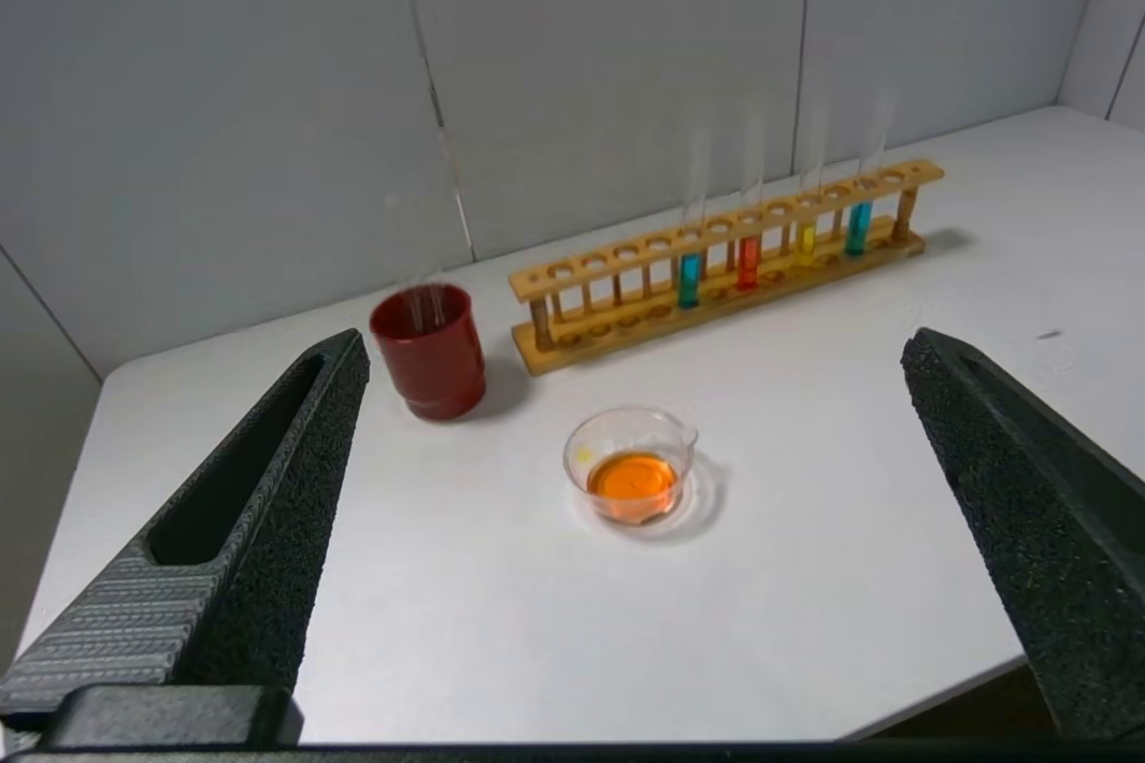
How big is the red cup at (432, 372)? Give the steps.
Real size ≈ 11.1 cm
Opposite edges: (414, 286), (443, 419)
Apparent size = sqrt((443 - 414)^2 + (419 - 286)^2) = 136 px
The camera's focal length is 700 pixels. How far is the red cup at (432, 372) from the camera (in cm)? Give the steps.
Distance from the camera = focal length * real size / apparent size = 700 * 11.1 / 136 = 57.1 cm
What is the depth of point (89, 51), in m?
0.552
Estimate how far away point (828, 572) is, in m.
0.423
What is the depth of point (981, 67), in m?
0.822
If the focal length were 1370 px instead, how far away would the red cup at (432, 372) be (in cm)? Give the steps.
Distance from the camera = focal length * real size / apparent size = 1370 * 11.1 / 136 = 111.8 cm
